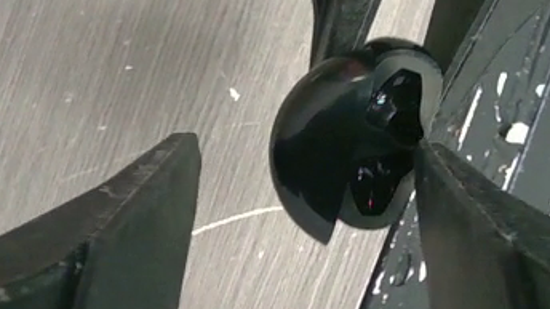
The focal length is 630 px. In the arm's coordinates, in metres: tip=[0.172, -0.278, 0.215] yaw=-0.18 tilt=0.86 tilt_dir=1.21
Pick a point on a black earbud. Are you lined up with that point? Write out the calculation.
Black earbud: at (350, 125)
Spot straight below the gripper: (304, 147)
Gap right in the picture ≈ 0.009 m
Gap up in the picture ≈ 0.007 m
Picture right, in the arm's axes = (cos(yaw), sin(yaw)) = (cos(-0.18), sin(-0.18)) = (0.984, -0.179)
Picture up, in the arm's axes = (-sin(yaw), cos(yaw)) = (0.179, 0.984)
Move = gap right × picture right + gap up × picture up = 0.009 × (0.984, -0.179) + 0.007 × (0.179, 0.984) = (0.010, 0.005) m
New position = tip + move = (0.172, -0.278) + (0.010, 0.005) = (0.182, -0.273) m
Length of the move = √(0.010² + 0.005²) = 0.011 m
Lined up (within 0.02 m)? 0.011 < 0.02, so yes
